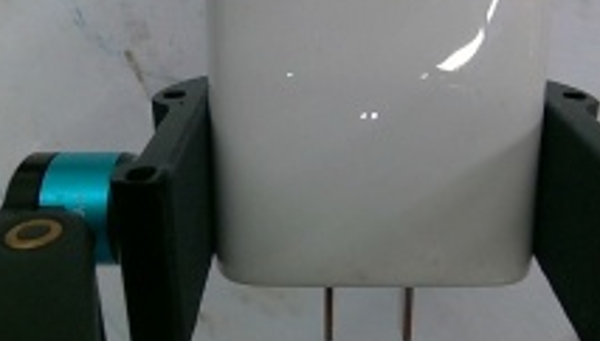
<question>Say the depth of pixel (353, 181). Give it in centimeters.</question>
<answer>~9.3 cm</answer>
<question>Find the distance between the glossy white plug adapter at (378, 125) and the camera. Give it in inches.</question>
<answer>~3.5 in</answer>
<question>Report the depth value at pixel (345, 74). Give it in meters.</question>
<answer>~0.088 m</answer>
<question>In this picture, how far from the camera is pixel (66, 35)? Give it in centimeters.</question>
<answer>~17.4 cm</answer>
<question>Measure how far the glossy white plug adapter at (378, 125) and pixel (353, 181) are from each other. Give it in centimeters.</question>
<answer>~0.9 cm</answer>
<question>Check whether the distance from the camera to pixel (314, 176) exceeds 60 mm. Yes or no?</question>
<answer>Yes</answer>
